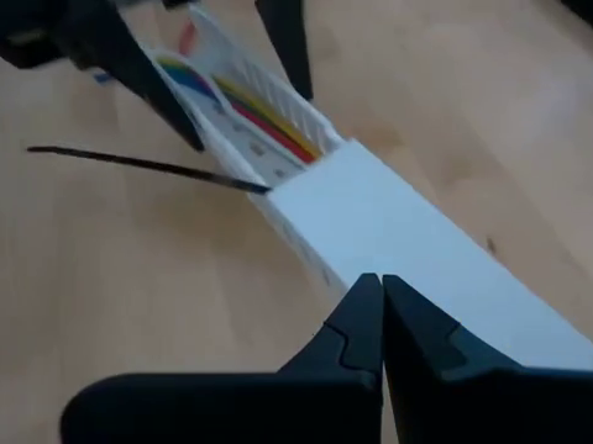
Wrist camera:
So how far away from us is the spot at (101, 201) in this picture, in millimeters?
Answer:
The spot at (101, 201) sits about 271 millimeters away.
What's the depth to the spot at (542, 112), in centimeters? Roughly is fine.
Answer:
25 centimeters.
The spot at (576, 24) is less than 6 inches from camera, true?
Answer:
nope
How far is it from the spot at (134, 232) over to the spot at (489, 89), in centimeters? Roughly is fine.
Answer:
Approximately 25 centimeters.
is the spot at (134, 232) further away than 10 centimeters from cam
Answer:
yep
